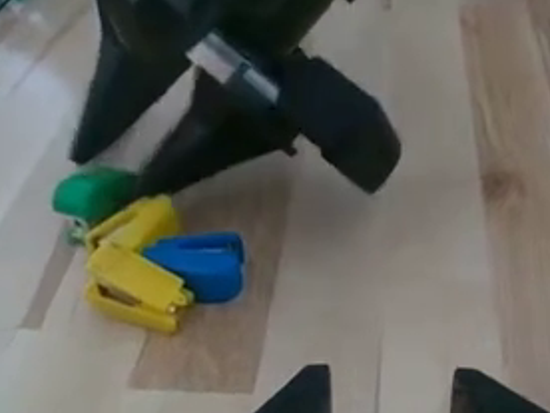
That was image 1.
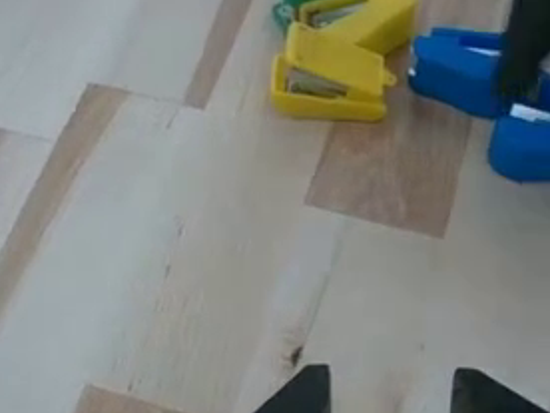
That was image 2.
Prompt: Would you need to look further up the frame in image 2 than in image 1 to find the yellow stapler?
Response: yes

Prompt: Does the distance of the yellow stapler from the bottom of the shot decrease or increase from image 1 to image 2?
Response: increase

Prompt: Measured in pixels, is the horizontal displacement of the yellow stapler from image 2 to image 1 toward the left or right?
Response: left

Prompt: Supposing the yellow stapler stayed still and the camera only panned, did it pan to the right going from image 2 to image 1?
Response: yes

